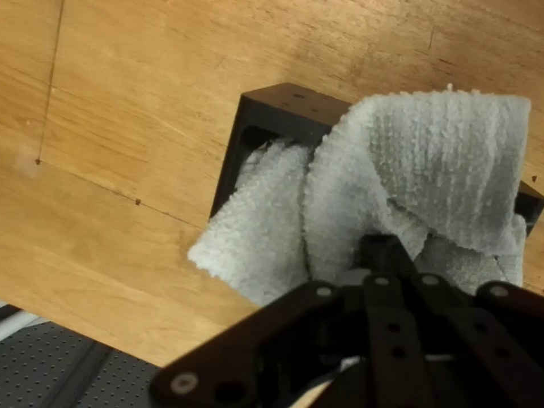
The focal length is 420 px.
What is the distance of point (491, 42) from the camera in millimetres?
262

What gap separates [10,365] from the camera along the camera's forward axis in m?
0.98

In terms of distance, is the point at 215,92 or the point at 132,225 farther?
the point at 132,225

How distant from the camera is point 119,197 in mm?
350

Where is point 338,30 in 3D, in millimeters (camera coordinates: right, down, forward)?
(45, -117, 278)

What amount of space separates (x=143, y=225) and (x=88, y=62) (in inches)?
5.12

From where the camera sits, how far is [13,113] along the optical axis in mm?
344

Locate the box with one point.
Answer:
(293, 103)

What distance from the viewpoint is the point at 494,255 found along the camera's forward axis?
15.9 centimetres

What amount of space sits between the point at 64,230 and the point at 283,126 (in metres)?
0.27

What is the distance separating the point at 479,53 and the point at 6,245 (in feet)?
1.35

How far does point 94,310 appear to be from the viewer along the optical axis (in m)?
0.39

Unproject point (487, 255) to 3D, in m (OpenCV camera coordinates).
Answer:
(0.086, 0.021, 0.160)

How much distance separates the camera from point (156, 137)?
0.33m

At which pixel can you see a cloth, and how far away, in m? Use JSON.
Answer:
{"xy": [347, 208], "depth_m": 0.163}

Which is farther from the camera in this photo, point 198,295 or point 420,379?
point 198,295

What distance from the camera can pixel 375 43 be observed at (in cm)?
27.6

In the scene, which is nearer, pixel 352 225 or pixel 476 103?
pixel 476 103

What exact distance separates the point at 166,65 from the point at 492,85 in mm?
228
